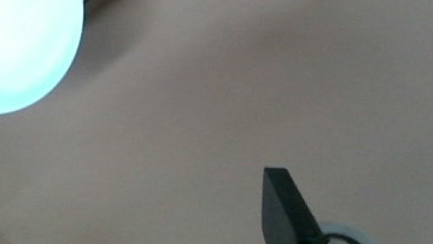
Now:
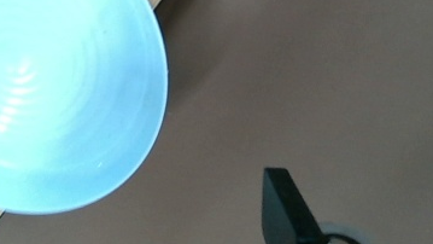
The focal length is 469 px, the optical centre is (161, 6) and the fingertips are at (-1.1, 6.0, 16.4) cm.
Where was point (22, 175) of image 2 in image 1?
out of view
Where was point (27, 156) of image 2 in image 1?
out of view
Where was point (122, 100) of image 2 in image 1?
[45, 47]
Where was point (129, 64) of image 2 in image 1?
[57, 21]
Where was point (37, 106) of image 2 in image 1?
out of view
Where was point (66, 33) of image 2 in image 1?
out of view
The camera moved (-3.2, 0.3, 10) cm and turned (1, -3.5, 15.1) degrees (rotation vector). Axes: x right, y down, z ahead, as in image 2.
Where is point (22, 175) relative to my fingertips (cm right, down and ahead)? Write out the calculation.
Match in image 1: out of view, so can't triangulate
Depth ≈ 28.3 cm
Right of the camera ≈ -8.5 cm
Down from the camera ≈ 10.3 cm
From the fingertips = (right, down, depth) − fingertips = (-8.5, 10.3, 28.3) − (-1.1, 6.0, 16.4) = (-7.4, 4.3, 11.9) cm
Would closing now pinch that exact spot? no
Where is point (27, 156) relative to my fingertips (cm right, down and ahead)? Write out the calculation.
Match in image 1: out of view, so can't triangulate
Depth ≈ 28.4 cm
Right of the camera = (x − centre x) × depth / focal length = (27 − 161) × 28.4 / 469 = -8.1 cm
Down from the camera = (y − centre y) × depth / focal length = (156 − 6) × 28.4 / 469 = 9.1 cm
From the fingertips = (right, down, depth) − fingertips = (-8.1, 9.1, 28.4) − (-1.1, 6.0, 16.4) = (-7.0, 3.1, 12.0) cm
Would closing now pinch that exact spot? no
